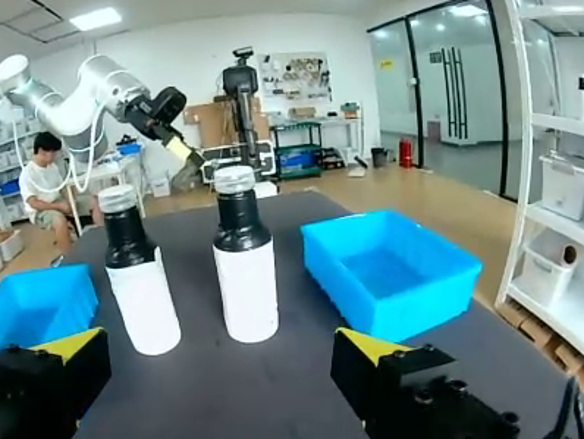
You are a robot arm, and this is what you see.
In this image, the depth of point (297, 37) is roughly 4.2 meters.
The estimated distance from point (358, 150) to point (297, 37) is 2.0 meters.
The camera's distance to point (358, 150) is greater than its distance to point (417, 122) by 0.7 meters.
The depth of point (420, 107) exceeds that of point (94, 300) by 3.6 meters.
